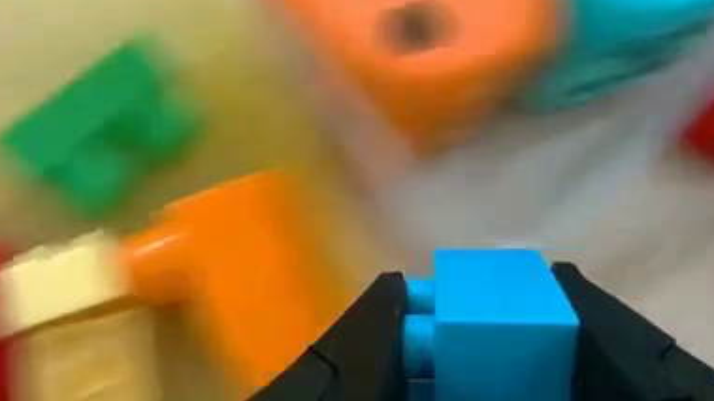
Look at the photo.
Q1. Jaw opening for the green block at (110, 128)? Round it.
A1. about 5 cm

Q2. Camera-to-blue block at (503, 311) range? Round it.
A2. about 8 cm

